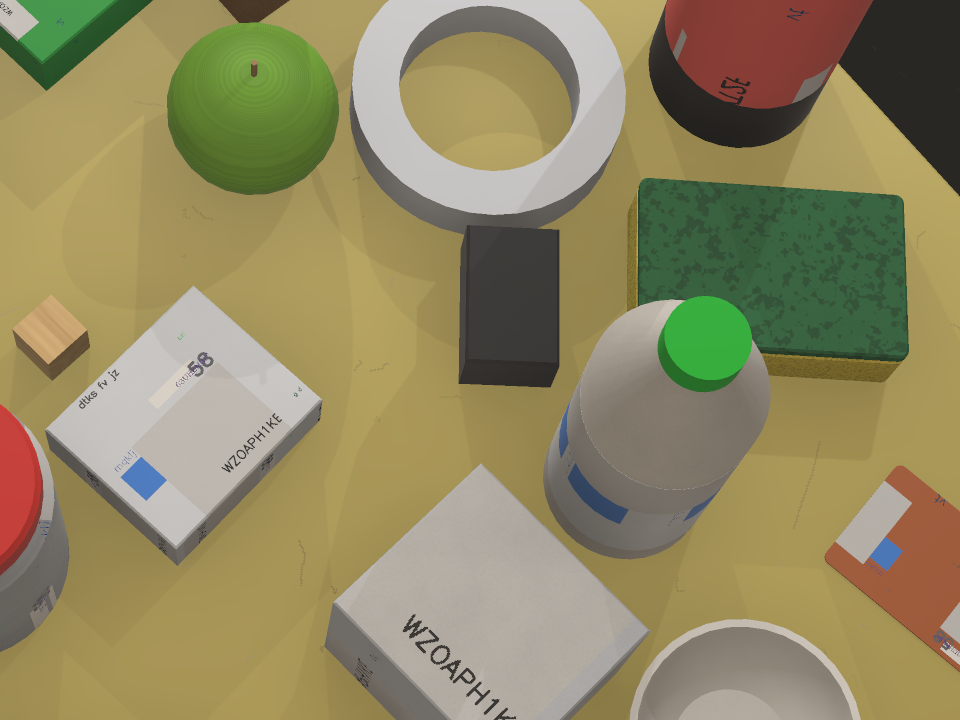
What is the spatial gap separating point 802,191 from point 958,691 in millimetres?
212

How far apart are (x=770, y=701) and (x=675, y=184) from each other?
0.698ft

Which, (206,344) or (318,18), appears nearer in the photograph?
(206,344)

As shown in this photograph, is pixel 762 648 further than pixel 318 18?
No

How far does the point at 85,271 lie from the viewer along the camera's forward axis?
0.939 m

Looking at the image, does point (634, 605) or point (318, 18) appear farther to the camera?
point (318, 18)

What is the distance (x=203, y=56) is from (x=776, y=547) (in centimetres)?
30.3

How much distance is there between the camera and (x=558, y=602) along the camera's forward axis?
834mm

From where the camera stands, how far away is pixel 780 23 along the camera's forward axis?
88.0 cm

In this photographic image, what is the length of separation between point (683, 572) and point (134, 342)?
24.1 centimetres

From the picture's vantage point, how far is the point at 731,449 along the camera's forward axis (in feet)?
2.653

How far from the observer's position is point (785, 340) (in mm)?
925

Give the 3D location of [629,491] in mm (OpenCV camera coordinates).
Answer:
(55, 48, 838)

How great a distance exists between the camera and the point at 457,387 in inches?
36.99

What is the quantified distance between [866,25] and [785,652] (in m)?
0.845

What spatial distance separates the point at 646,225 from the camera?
935 millimetres

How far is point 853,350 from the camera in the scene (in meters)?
0.927

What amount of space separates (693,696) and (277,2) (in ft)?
1.118

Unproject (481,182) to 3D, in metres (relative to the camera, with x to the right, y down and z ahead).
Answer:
(0.001, -0.073, 0.944)

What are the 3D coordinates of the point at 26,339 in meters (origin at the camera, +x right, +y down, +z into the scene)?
(-0.179, -0.008, 0.905)

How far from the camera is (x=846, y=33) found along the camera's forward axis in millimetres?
905
